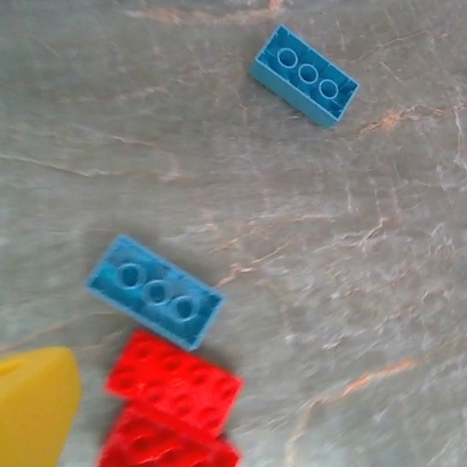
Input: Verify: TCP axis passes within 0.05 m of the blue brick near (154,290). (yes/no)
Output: no
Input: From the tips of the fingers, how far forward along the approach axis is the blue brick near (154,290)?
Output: 0.120 m ahead.
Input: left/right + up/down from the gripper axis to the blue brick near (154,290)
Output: It's 0.076 m left and 0.070 m down.
